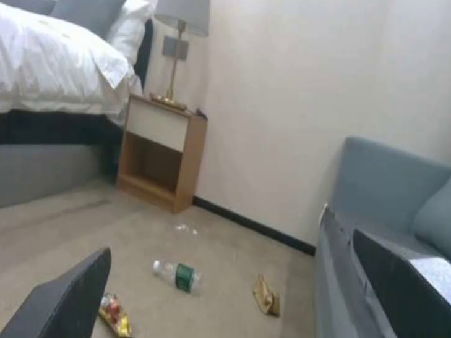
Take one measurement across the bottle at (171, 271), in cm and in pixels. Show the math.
True span ≈ 17.4 cm
Opposite edges: (153, 262), (198, 285)
Apparent span = √((198 − 153)² + (285 − 262)²) = 51 px
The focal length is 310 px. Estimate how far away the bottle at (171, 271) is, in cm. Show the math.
Depth = focal length × true span ÷ apparent span = 310 × 17.4 ÷ 51 = 105.8 cm
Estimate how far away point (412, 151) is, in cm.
165.3
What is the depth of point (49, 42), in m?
1.219
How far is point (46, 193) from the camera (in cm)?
139.8
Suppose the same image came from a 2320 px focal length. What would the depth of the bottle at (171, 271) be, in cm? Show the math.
Depth = focal length × true span ÷ apparent span = 2320 × 17.4 ÷ 51 = 791.5 cm
